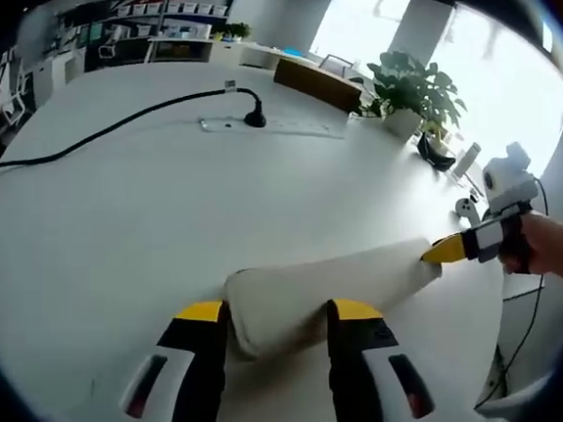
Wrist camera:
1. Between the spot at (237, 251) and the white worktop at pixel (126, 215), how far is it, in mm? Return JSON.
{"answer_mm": 109}
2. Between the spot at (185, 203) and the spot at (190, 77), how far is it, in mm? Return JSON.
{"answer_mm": 473}
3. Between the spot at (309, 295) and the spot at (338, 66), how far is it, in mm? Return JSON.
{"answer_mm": 3135}
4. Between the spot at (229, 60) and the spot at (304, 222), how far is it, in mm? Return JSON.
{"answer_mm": 2835}
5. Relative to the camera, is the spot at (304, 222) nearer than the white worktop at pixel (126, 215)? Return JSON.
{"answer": false}
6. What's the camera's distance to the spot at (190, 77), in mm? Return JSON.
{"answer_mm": 445}
